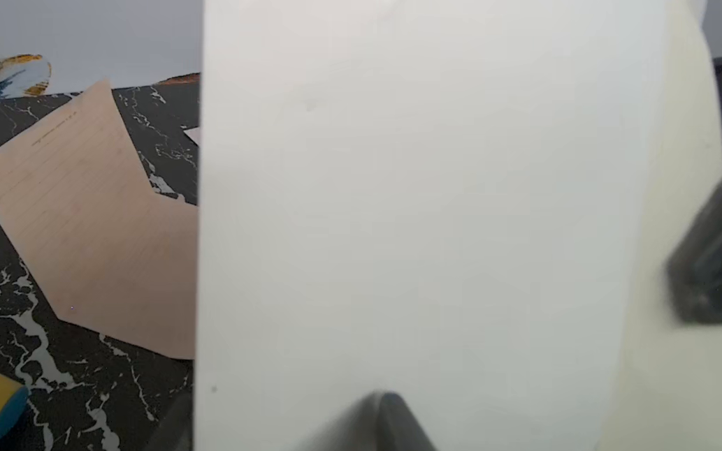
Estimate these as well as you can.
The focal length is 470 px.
Need the farther of point column 414, row 169 and point column 171, row 348 from the camera.
1: point column 414, row 169
2: point column 171, row 348
Answer: 2: point column 171, row 348
Give me the depth of point column 556, row 319.
1: 4.0 inches
2: 2.0 inches
Answer: 1: 4.0 inches
What's the straight distance from point column 414, row 169 over to point column 530, row 239?
1: 0.7 inches
2: 1.8 inches
3: 1.1 inches
Answer: 3: 1.1 inches
Identify the one closer to the camera: point column 530, row 239 or point column 51, row 277.
1: point column 530, row 239
2: point column 51, row 277
Answer: 1: point column 530, row 239
Give the depth of point column 338, row 39 relative to the camera.
1: 0.8 inches
2: 0.4 inches
3: 2.9 inches
4: 1.5 inches
Answer: 3: 2.9 inches
Tell me the distance between the camera and point column 532, row 171.
1: 1.0 inches
2: 1.9 inches
3: 3.6 inches
Answer: 3: 3.6 inches
Between point column 51, row 277 and point column 338, row 39, how far is it?
1: 11.2 inches
2: 8.0 inches
3: 15.7 inches
Answer: 1: 11.2 inches
Next, the distance between point column 556, row 319 and point column 171, row 348.
1: 30.1 inches
2: 17.5 inches
3: 51.8 inches
4: 10.1 inches
Answer: 4: 10.1 inches
